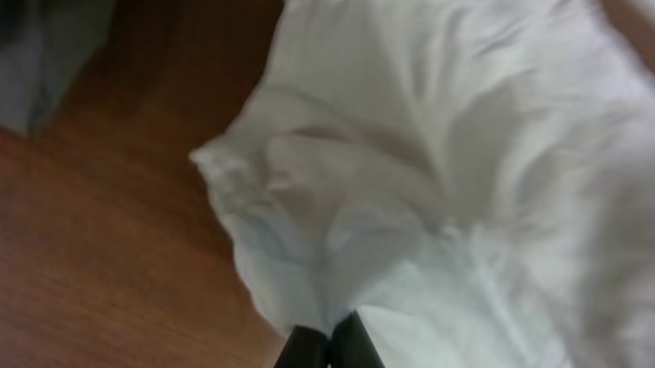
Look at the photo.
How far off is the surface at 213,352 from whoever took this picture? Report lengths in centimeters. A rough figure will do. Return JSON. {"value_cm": 27}
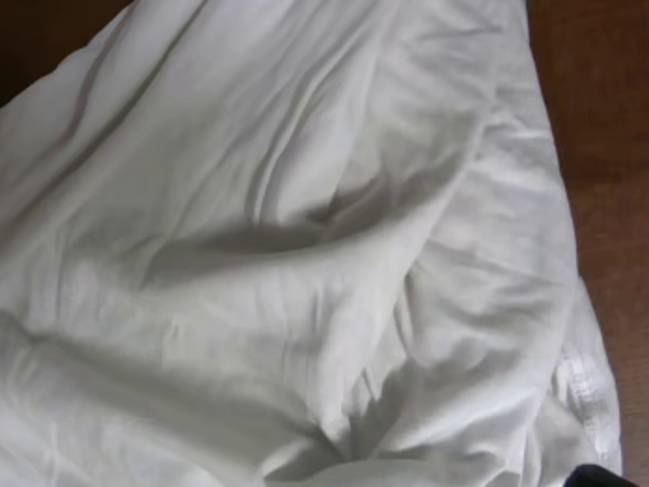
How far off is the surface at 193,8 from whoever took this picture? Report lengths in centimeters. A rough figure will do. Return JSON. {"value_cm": 30}
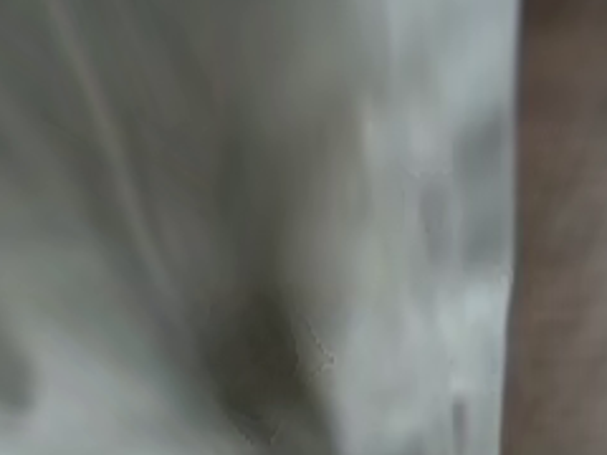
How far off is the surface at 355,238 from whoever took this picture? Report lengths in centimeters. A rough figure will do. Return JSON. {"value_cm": 9}
